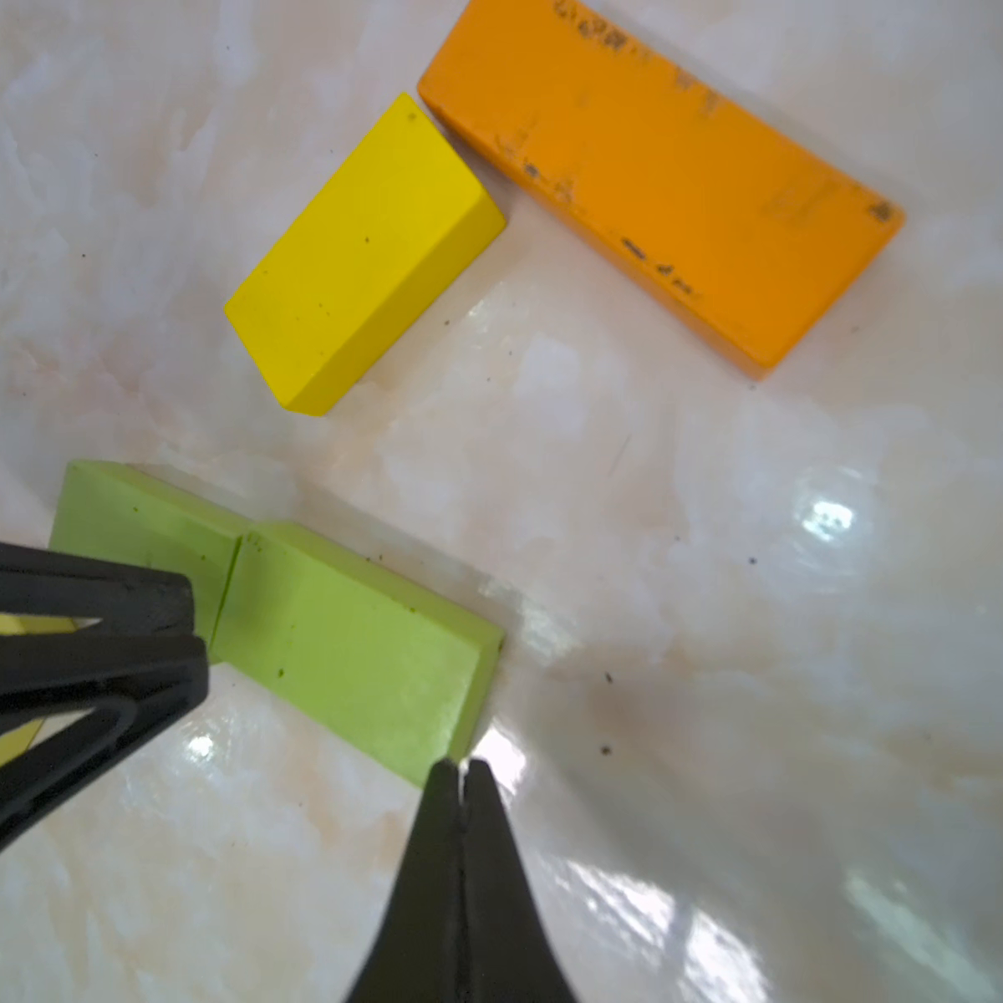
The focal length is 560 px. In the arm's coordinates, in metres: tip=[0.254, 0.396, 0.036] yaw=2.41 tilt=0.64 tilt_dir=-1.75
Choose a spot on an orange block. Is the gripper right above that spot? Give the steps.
Orange block: pixel (707, 203)
Going straight down, the gripper lands at: (515, 754)
Gap right in the image ≈ 0.038 m
Gap up in the image ≈ 0.096 m
Image right, in the arm's axes = (cos(yaw), sin(yaw)) = (cos(2.41), sin(2.41)) = (-0.744, 0.668)
Image up, in the arm's axes = (-sin(yaw), cos(yaw)) = (-0.668, -0.744)
Move = gap right × image right + gap up × image up = 0.038 × (-0.744, 0.668) + 0.096 × (-0.668, -0.744) = (-0.092, -0.046) m
New position = tip + move = (0.254, 0.396) + (-0.092, -0.046) = (0.162, 0.350) m
Distance to move = √((-0.092)² + (-0.046)²) = 0.103 m
Lined up (within 0.02 m)? 0.103 ≥ 0.02, so no
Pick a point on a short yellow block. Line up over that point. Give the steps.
Short yellow block: pixel (384, 238)
Going straight down, the gripper lands at: (515, 754)
Gap right in the image ≈ -0.024 m
Gap up in the image ≈ 0.100 m
Image right, in the arm's axes = (cos(yaw), sin(yaw)) = (cos(2.41), sin(2.41)) = (-0.744, 0.668)
Image up, in the arm's axes = (-sin(yaw), cos(yaw)) = (-0.668, -0.744)
Move = gap right × image right + gap up × image up = -0.024 × (-0.744, 0.668) + 0.100 × (-0.668, -0.744) = (-0.049, -0.090) m
New position = tip + move = (0.254, 0.396) + (-0.049, -0.090) = (0.205, 0.306) m
Distance to move = √((-0.049)² + (-0.090)²) = 0.102 m
Lined up already (within 0.02 m)? 0.102 ≥ 0.02, so no
